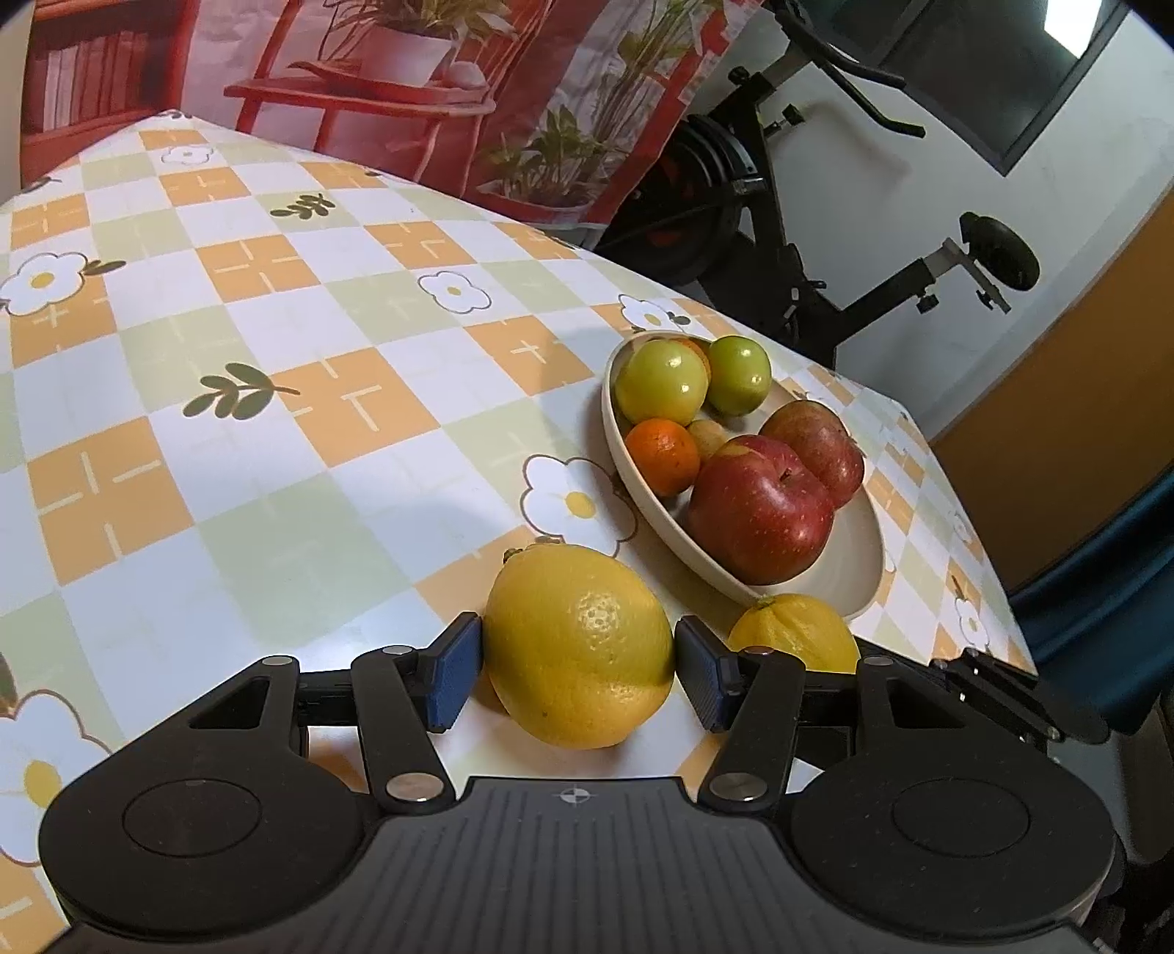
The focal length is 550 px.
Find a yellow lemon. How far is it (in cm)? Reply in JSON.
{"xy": [577, 641], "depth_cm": 13.7}
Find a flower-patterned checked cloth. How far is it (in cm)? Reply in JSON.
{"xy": [295, 389], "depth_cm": 20.2}
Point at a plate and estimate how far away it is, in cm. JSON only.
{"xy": [845, 574], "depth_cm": 28.7}
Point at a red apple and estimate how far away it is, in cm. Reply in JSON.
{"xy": [760, 514], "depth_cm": 20.8}
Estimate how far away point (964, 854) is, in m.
0.039
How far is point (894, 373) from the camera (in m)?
1.281
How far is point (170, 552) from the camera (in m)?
0.141
